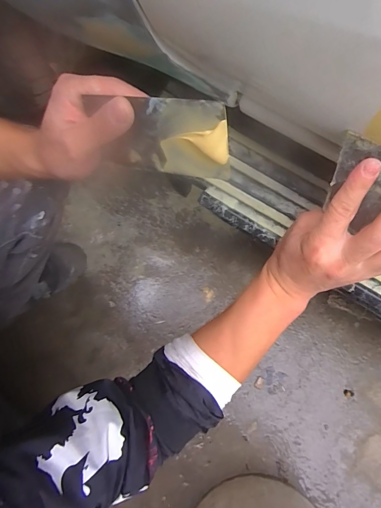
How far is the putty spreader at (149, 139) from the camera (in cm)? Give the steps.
Opposite edges: (86, 113), (227, 120)
Real size ≈ 10.8 cm
Apparent size = √((227 − 86)² + (120 − 113)²) = 141 px
Focal length ≈ 330 px
Distance from the camera = focal length × real size / apparent size = 330 × 10.8 / 141 = 25.3 cm
